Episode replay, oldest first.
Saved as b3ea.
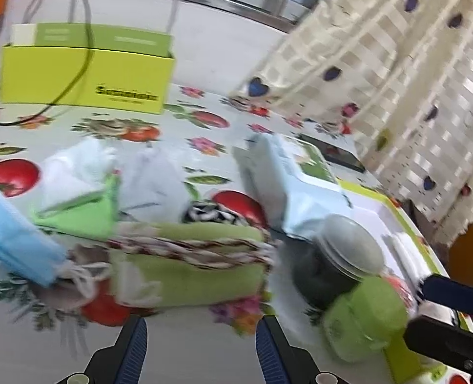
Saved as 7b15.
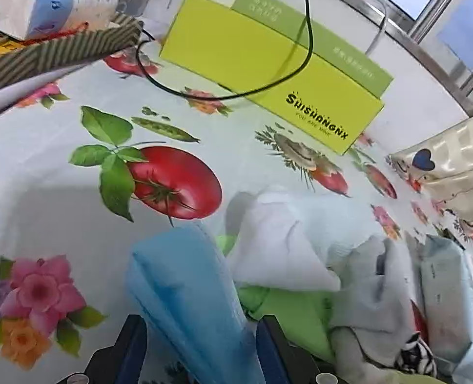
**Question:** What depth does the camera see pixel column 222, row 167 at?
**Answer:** About 234 mm

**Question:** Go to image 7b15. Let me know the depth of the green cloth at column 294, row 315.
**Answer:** About 154 mm

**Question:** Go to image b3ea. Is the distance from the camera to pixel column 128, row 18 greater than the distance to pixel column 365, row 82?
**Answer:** Nope

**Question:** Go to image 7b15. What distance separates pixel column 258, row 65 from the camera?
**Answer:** About 338 mm

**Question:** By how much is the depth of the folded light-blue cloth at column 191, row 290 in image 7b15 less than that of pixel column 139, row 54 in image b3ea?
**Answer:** 302 mm

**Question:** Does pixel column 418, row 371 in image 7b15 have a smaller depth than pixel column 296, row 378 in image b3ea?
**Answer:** Nope

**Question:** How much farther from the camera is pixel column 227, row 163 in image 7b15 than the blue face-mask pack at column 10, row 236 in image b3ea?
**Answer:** 93 mm

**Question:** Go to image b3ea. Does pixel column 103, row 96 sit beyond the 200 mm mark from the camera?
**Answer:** Yep

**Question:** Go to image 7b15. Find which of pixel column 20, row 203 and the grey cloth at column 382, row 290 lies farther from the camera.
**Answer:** The grey cloth at column 382, row 290

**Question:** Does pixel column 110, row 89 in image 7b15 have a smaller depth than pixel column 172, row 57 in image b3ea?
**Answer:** Yep

